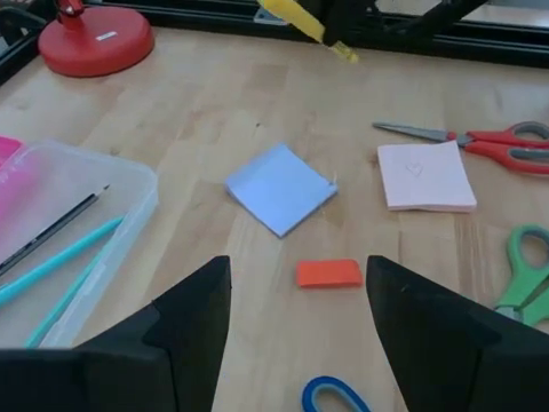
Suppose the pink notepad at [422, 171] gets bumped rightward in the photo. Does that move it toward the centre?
no
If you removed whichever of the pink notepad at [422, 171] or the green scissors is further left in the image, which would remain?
the green scissors
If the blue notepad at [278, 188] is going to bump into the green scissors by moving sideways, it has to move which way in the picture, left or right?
right
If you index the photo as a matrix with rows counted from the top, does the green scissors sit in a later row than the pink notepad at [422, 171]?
yes
